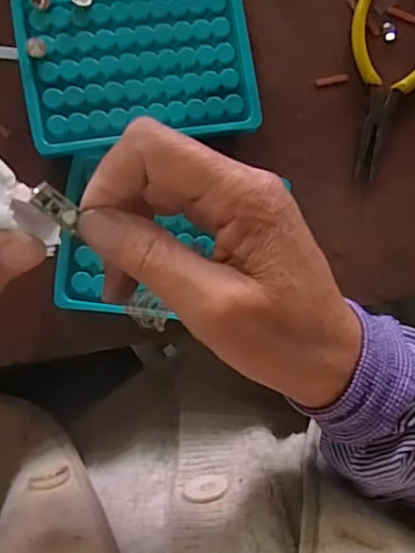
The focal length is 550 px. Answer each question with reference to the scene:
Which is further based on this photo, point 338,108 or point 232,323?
point 338,108

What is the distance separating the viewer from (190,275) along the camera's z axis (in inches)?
7.69

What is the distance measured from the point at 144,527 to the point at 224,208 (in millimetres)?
191

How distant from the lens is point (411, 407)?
0.707 feet

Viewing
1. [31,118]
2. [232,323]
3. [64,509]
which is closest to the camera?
[232,323]

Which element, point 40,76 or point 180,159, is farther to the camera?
point 40,76

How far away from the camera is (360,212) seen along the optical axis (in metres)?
0.359

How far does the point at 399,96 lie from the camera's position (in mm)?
365

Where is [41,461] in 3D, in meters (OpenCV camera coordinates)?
(-0.100, 0.113, 0.335)

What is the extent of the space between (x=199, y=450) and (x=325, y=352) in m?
0.166

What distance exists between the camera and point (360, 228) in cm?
35.9

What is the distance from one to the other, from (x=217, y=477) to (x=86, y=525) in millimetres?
81

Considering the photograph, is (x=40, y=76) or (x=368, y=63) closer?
(x=40, y=76)

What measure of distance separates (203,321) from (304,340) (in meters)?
0.038

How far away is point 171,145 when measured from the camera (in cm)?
19.5

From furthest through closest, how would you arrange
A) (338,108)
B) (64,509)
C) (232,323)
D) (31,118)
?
(338,108), (31,118), (64,509), (232,323)

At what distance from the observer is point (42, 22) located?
330mm

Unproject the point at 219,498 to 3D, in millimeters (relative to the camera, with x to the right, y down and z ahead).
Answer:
(7, 122, 298)

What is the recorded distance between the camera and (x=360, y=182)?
35.9cm

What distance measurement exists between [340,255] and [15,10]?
0.241 metres

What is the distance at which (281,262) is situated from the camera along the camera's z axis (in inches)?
7.65

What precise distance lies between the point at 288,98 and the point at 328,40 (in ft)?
0.156

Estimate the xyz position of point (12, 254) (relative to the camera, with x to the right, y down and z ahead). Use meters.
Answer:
(-0.072, -0.008, 0.207)
